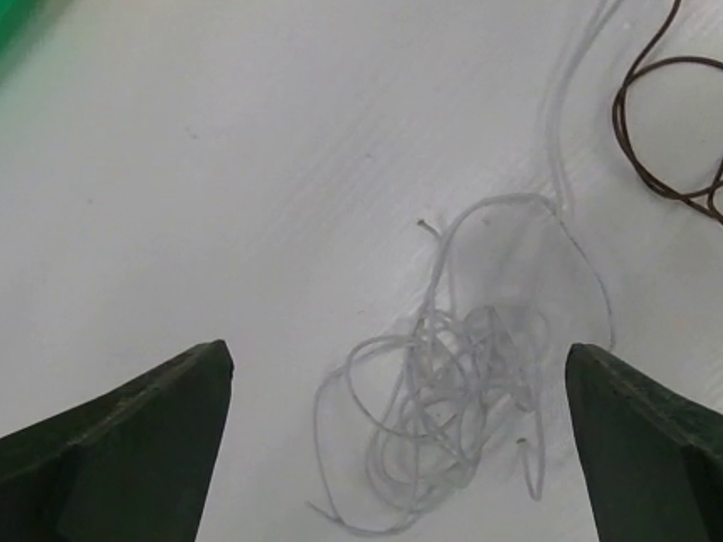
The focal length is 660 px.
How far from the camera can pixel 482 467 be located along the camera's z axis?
0.815 ft

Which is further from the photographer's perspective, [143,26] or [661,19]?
[143,26]

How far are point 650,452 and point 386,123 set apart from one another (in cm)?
17.5

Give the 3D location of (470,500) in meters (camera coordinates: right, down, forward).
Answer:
(0.043, 0.090, 0.252)

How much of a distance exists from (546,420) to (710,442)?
0.519ft

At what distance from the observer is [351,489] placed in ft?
0.89

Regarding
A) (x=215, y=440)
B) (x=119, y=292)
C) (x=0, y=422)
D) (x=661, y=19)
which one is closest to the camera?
(x=215, y=440)

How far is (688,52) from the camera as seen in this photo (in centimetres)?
20.3

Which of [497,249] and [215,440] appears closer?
[215,440]

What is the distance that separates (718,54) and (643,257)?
6.9cm

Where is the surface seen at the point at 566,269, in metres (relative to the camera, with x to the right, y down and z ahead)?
(0.073, -0.001, 0.227)

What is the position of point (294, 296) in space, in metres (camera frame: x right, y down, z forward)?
(-0.027, 0.010, 0.270)

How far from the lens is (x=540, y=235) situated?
229 millimetres

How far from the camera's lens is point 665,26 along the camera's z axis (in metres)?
0.20

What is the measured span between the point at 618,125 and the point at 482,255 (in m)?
0.07

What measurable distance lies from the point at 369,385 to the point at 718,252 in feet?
0.45

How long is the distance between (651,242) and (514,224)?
4.8 centimetres

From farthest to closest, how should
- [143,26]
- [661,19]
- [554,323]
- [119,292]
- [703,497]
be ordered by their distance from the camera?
1. [119,292]
2. [143,26]
3. [554,323]
4. [661,19]
5. [703,497]

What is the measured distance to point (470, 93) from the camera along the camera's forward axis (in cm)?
23.2

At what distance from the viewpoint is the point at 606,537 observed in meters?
0.12

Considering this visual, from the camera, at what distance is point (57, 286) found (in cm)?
31.7

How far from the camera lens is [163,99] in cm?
28.2
